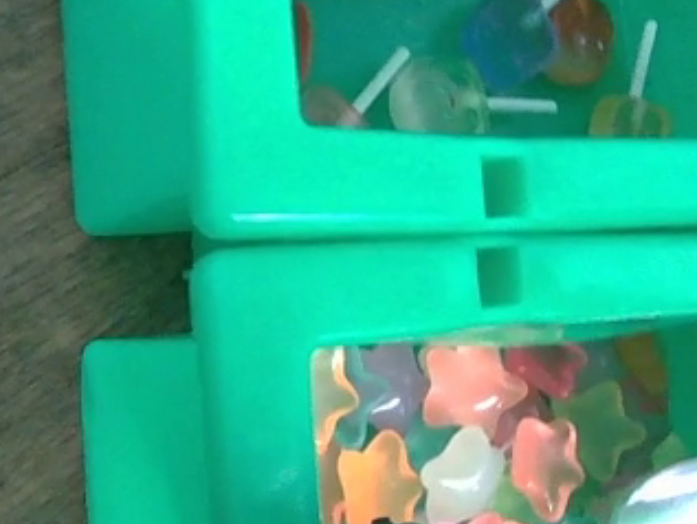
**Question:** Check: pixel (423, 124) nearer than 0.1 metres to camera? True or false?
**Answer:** False

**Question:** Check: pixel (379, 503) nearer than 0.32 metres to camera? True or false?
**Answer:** True

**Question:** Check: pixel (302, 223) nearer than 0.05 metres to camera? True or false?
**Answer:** False

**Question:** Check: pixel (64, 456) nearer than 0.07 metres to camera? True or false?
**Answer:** False

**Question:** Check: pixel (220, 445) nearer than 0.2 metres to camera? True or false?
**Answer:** True

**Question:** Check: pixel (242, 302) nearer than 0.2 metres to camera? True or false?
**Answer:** True

